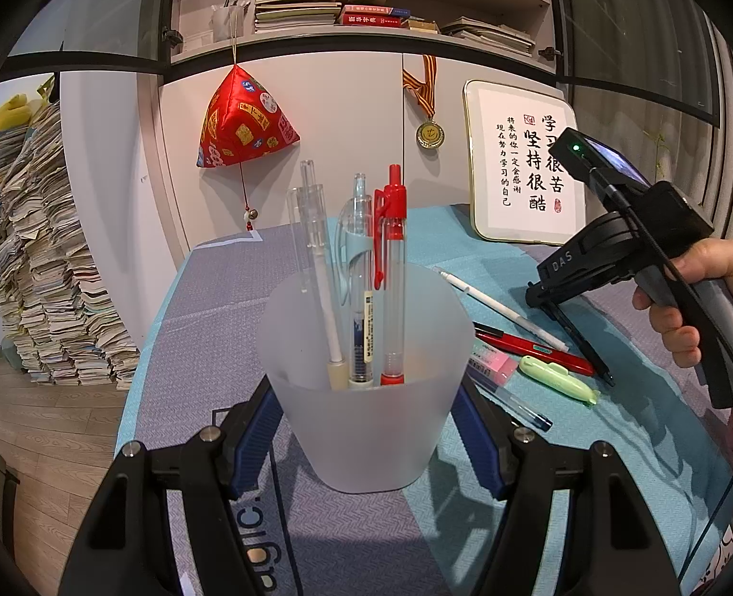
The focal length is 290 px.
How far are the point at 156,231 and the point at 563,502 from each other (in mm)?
717

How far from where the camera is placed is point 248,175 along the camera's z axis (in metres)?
0.542

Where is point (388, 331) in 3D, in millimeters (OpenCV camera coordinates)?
(8, 13, 109)

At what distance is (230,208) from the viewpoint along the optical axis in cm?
57.0

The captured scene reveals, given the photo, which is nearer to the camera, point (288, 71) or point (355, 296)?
point (355, 296)

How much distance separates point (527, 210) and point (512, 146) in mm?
93

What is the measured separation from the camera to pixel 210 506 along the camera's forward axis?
0.154 feet

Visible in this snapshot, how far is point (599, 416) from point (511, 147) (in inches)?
13.68

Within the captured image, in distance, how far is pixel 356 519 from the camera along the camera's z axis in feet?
0.373

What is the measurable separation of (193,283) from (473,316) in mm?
295

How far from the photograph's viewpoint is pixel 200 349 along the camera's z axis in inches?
8.25

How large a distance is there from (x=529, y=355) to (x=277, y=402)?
18.1 centimetres

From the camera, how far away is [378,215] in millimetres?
102

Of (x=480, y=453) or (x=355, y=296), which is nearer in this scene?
(x=480, y=453)

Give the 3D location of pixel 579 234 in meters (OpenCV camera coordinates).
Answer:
(0.131, -0.039, 0.142)

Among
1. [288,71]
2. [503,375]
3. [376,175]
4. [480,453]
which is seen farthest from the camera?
[376,175]

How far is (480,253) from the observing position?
1.084ft

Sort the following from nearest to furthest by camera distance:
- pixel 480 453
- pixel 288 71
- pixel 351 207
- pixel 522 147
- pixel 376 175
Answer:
pixel 480 453, pixel 351 207, pixel 522 147, pixel 288 71, pixel 376 175

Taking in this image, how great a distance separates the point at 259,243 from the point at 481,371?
31.5 cm

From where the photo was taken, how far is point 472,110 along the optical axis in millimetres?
324

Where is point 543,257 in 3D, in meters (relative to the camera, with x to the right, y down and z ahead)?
(0.225, -0.052, 0.322)

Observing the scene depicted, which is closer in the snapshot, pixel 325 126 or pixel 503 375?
pixel 503 375

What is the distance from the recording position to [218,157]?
17.15 inches
